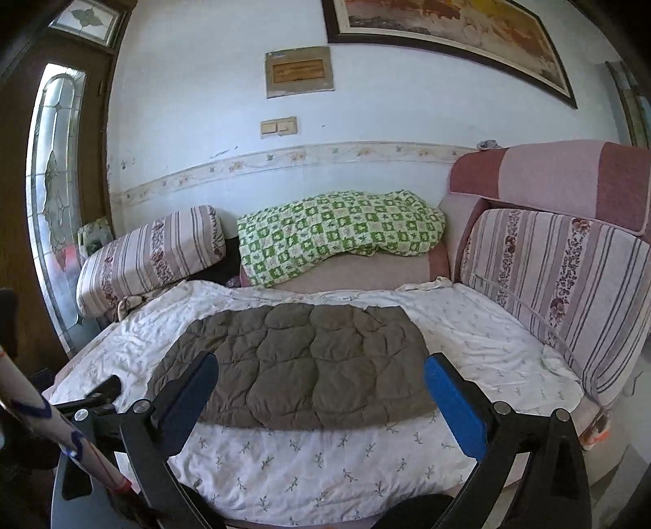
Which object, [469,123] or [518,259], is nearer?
[518,259]

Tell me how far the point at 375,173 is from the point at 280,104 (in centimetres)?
56.3

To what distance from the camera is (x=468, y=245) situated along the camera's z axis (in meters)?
0.821

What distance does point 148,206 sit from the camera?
3.611 ft

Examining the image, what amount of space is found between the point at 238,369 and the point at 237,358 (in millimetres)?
29

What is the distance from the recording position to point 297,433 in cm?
34.9

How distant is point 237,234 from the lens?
1148 mm

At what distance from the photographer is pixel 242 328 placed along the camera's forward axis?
1.671 ft

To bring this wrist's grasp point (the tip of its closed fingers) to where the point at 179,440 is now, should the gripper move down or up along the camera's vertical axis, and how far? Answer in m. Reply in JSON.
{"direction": "down", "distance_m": 0.023}

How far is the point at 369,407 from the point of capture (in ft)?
1.084

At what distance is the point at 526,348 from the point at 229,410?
0.650 meters

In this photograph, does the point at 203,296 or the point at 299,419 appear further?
the point at 203,296

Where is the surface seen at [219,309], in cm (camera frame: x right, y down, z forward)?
(-35.6, 10.0, 81.6)

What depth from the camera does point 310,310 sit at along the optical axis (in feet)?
1.782

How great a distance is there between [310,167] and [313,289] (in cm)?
57.2

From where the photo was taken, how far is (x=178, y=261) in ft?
2.795

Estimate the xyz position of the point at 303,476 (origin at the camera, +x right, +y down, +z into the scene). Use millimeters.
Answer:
(-25, 275, 271)

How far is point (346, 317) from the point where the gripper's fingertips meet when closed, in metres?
0.404

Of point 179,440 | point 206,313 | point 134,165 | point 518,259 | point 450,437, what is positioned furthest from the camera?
point 134,165

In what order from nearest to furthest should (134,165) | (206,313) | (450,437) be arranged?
(450,437), (206,313), (134,165)

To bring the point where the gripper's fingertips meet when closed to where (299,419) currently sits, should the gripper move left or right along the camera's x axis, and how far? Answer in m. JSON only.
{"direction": "left", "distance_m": 0.033}

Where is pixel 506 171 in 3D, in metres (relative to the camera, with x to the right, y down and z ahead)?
(0.621, -0.367, 0.606)

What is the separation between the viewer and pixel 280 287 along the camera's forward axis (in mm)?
881

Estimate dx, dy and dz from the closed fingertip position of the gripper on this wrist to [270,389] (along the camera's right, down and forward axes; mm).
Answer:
(-78, 129, 221)

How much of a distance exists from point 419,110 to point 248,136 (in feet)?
2.740

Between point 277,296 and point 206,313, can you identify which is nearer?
point 206,313

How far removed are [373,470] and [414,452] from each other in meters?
0.068
